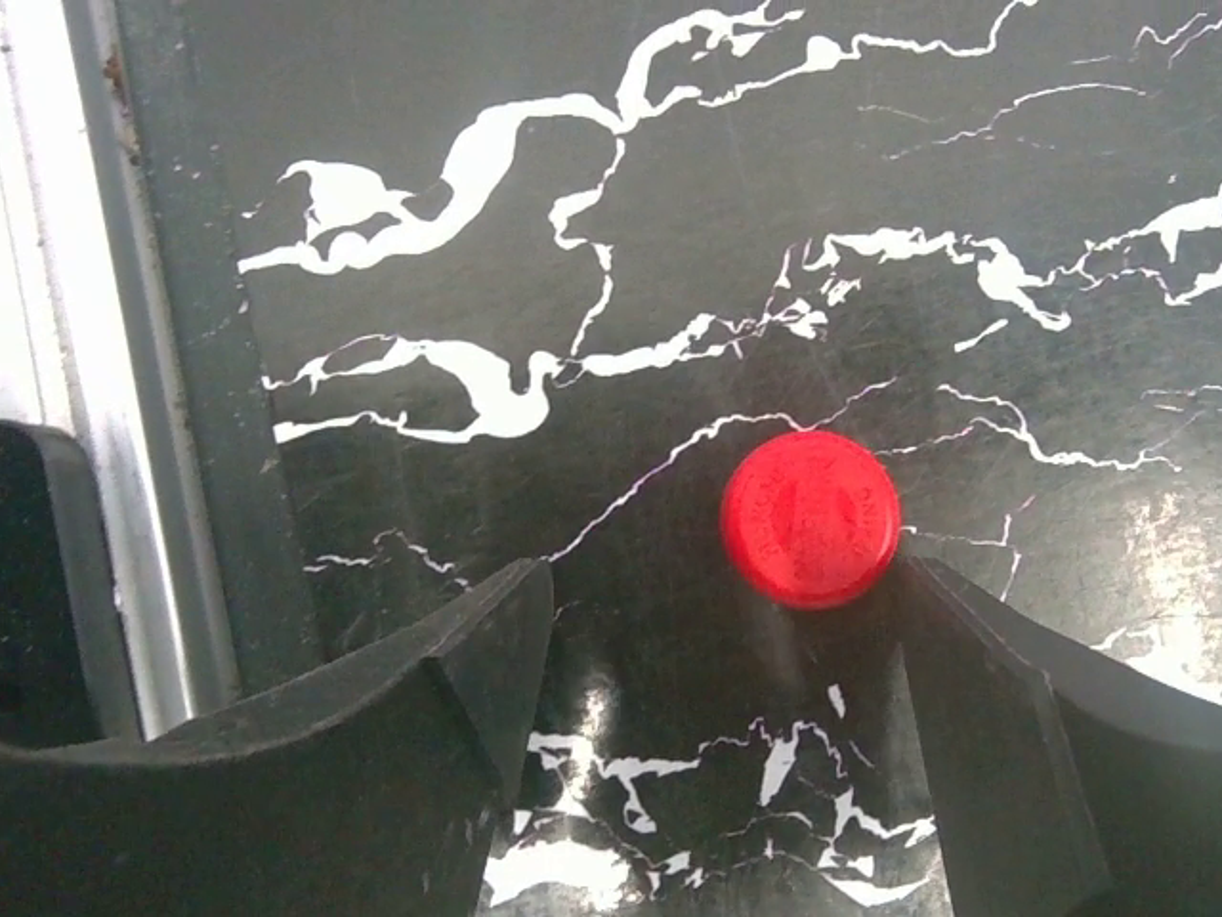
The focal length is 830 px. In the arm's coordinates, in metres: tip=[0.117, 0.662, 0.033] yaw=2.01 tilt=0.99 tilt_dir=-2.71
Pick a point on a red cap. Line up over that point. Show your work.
Red cap: at (812, 518)
Where the gripper would land: (723, 572)
Gap right in the image ~ 0.015 m
Gap up in the image ~ 0.009 m
Image right, in the arm's axes = (cos(yaw), sin(yaw)) = (cos(2.01), sin(2.01)) = (-0.425, 0.905)
Image up, in the arm's axes = (-sin(yaw), cos(yaw)) = (-0.905, -0.425)
Move = gap right * image right + gap up * image up = 0.015 * (-0.425, 0.905) + 0.009 * (-0.905, -0.425) = (-0.015, 0.010) m
New position = tip + move = (0.117, 0.662) + (-0.015, 0.010) = (0.102, 0.672) m
Length of the move = sqrt((-0.015)**2 + 0.010**2) = 0.018 m
Lined up before moving (within 0.02 m)? 0.018 < 0.02, so yes
